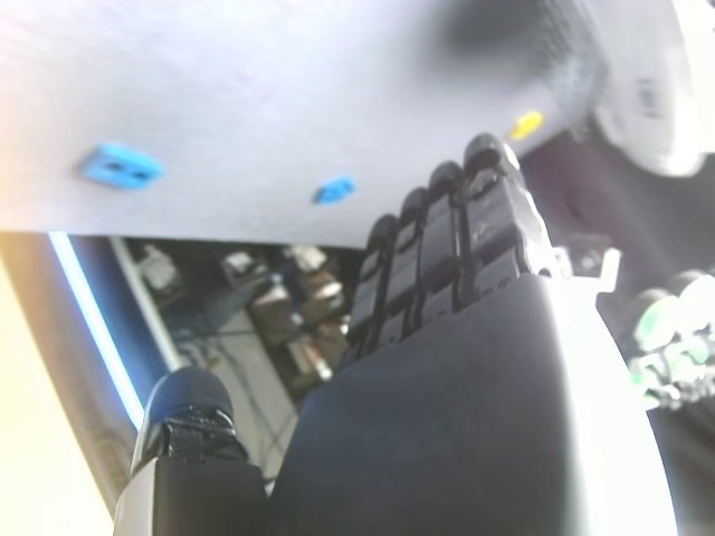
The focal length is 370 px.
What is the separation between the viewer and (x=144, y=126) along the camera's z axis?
0.737 ft

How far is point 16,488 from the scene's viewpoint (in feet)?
1.13

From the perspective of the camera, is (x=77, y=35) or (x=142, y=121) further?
(x=142, y=121)

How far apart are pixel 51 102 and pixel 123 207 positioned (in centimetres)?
11.5

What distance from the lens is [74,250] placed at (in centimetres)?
48.4

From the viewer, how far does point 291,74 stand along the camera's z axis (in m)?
0.25

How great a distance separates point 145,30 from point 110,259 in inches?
17.82

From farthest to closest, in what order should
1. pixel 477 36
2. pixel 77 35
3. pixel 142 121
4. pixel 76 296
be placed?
pixel 76 296
pixel 477 36
pixel 142 121
pixel 77 35

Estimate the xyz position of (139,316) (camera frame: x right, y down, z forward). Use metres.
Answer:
(-0.342, 0.044, 0.516)

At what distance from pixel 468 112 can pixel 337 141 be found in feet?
0.61

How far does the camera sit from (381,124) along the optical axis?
1.201 ft

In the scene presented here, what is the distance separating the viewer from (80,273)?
47.6 cm

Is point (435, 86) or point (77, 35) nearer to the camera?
point (77, 35)

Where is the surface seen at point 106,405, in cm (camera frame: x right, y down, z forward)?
(-32.2, 14.1, 42.5)

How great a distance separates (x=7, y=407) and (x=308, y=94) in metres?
0.43

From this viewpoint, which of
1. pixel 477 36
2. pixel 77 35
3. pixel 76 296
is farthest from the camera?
pixel 76 296

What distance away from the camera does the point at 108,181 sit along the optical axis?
0.24 metres

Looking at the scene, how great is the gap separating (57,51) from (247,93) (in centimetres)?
10.3

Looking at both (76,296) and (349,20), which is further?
(76,296)

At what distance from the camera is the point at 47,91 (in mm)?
173

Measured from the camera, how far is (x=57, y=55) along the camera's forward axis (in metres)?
0.16

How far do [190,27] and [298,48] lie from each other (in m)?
0.07

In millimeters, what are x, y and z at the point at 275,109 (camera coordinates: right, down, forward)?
(-79, -129, 270)
